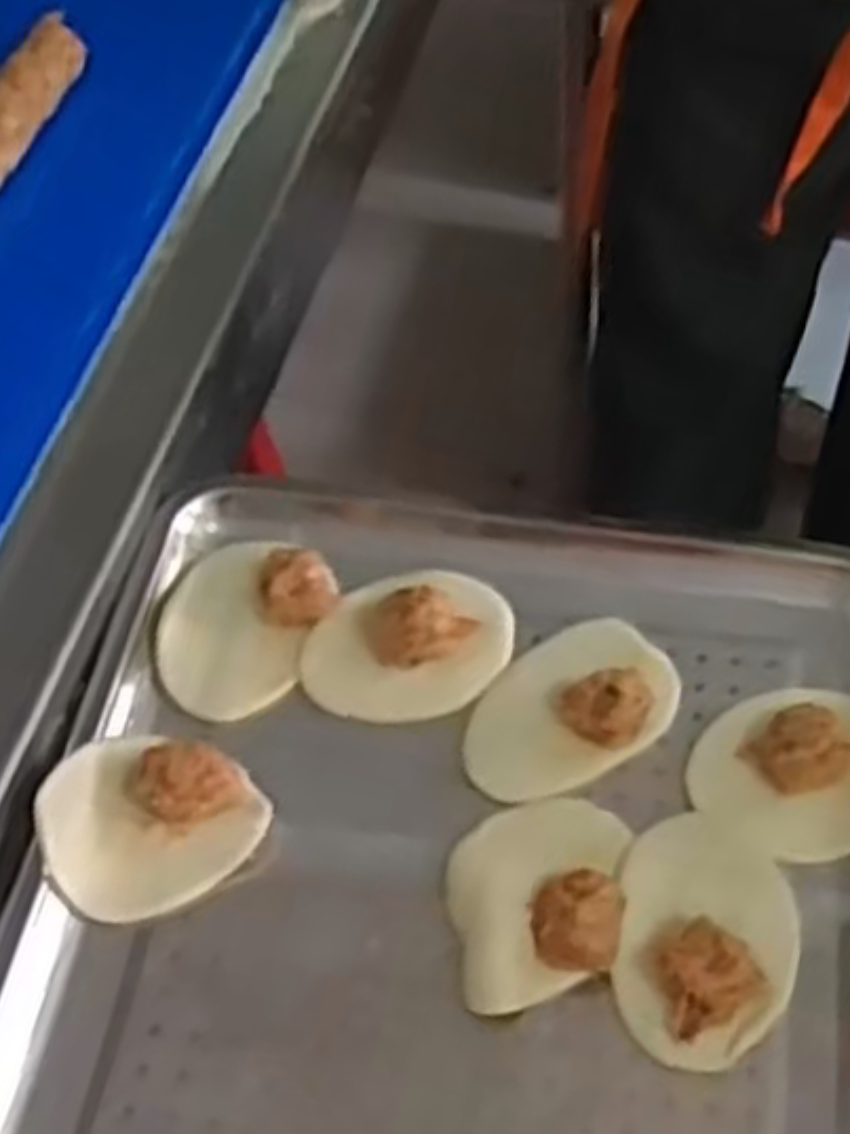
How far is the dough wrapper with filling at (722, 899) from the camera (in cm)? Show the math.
Edge pixels: (700, 813), (700, 1074)
True size: about 11.4 cm
Size in pixels = 1074 - 813 = 261 px
Focal length: about 1460 px
Depth = focal length * true size / size in pixels = 1460 * 11.4 / 261 = 63.8 cm
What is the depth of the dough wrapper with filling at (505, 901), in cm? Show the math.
Edge pixels: (533, 802), (532, 1009)
True size: about 9.2 cm
Size in pixels = sqrt((533 - 532)^2 + (1009 - 802)^2) = 207 px
Depth = focal length * true size / size in pixels = 1460 * 9.2 / 207 = 64.9 cm
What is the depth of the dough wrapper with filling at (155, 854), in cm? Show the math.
Edge pixels: (33, 822), (272, 822)
True size: about 10.7 cm
Size in pixels = 272 - 33 = 239 px
Depth = focal length * true size / size in pixels = 1460 * 10.7 / 239 = 65.4 cm
